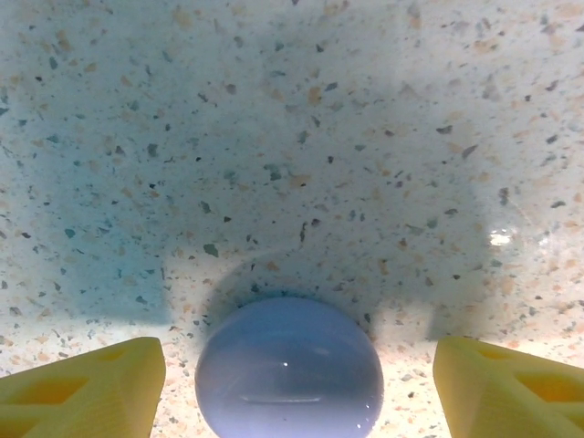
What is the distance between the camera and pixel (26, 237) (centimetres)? 9.7 cm
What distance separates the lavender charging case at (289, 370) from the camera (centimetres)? 8.2 cm
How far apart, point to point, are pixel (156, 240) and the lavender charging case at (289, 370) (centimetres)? 4.7 cm
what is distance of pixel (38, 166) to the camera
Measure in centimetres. 8.9 cm
